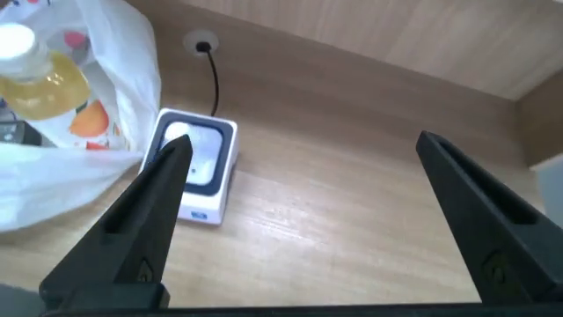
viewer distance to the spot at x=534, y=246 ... 7 cm
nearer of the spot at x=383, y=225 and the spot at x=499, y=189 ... the spot at x=499, y=189
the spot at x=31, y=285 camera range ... 28 cm
